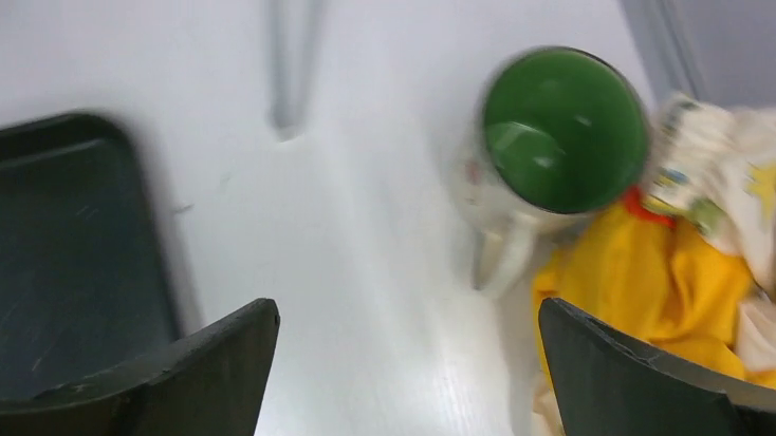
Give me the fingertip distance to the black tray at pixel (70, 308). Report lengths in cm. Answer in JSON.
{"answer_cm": 31.2}
